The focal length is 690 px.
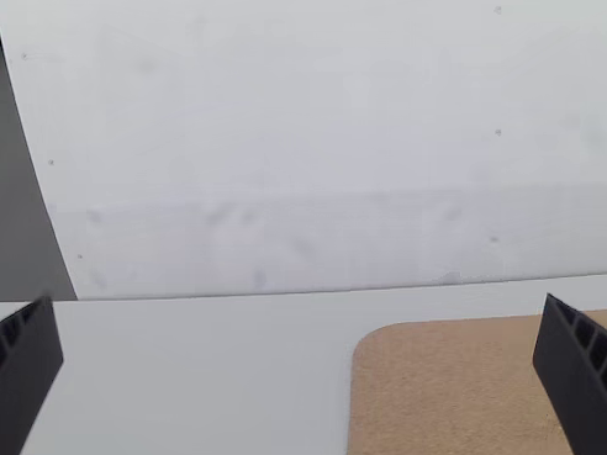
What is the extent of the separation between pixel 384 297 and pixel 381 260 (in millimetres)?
345

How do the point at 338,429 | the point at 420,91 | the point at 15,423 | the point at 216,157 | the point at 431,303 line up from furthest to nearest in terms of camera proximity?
the point at 216,157 > the point at 420,91 > the point at 431,303 > the point at 338,429 > the point at 15,423

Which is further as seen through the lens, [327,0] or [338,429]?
[327,0]

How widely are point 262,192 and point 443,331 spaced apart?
0.398m

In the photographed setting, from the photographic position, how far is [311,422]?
0.439 meters

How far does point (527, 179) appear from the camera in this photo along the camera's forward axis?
31.17 inches

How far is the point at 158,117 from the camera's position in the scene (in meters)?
0.800

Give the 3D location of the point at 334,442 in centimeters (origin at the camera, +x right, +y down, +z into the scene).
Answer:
(2.0, 13.8, 42.2)

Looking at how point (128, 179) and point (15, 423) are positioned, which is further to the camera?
point (128, 179)

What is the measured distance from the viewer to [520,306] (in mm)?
509

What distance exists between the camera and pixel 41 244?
2.211 m

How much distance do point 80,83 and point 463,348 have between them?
22.11 inches

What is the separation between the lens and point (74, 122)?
0.812 meters

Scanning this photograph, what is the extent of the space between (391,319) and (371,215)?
34.0 centimetres

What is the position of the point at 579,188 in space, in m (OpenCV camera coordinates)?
(0.344, -0.051, 0.788)

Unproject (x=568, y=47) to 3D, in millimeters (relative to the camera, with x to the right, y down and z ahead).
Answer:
(298, -205, 689)

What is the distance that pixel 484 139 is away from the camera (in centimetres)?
77.1

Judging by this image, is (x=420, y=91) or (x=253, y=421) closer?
(x=253, y=421)

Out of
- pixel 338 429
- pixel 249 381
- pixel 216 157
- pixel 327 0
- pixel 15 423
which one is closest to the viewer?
pixel 15 423

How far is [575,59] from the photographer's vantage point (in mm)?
696

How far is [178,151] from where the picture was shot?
2.695 feet

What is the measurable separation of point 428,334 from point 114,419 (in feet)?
0.787

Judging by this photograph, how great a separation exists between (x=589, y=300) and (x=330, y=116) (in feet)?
1.269
